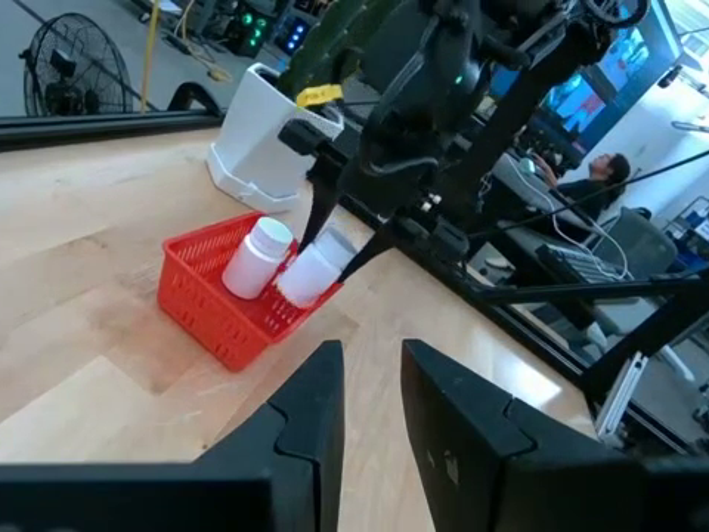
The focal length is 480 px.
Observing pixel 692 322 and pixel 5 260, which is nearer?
pixel 5 260

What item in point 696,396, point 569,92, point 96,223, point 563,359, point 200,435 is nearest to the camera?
point 200,435

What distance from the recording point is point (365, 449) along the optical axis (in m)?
0.392

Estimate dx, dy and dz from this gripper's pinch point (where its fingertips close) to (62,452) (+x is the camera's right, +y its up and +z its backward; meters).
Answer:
(-0.161, -0.081, -0.137)

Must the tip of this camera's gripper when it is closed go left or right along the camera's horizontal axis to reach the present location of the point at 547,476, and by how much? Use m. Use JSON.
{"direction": "right", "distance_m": 0.017}

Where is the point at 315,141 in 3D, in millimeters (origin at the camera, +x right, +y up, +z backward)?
(-33, 102, -393)

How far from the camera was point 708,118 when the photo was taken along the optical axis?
4.820 m

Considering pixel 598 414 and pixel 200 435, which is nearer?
pixel 200 435

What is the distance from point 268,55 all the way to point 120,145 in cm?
505.9

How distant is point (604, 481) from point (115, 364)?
328 millimetres

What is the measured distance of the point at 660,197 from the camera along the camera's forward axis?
4.673 m

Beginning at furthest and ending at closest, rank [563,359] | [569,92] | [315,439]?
1. [569,92]
2. [563,359]
3. [315,439]

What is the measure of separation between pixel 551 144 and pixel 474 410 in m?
1.691

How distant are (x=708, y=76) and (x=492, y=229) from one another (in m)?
5.024

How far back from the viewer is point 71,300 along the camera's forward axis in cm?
32.5

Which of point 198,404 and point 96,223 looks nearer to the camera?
point 198,404

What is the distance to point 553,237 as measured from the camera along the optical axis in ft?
3.969

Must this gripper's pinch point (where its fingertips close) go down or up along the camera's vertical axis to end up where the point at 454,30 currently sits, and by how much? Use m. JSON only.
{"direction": "up", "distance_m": 0.165}

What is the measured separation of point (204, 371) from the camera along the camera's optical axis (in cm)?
35.3

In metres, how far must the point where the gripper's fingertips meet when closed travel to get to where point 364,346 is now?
0.405

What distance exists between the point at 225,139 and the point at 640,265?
186.2cm

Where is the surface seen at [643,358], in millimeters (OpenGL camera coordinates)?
(444, -143, -761)

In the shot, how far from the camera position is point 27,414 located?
9.86 inches

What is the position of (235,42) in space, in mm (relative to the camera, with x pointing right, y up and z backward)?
(-1234, 2312, -4869)

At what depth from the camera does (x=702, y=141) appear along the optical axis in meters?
4.866

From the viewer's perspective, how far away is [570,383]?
800mm

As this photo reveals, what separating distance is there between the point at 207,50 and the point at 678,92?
4.584 metres
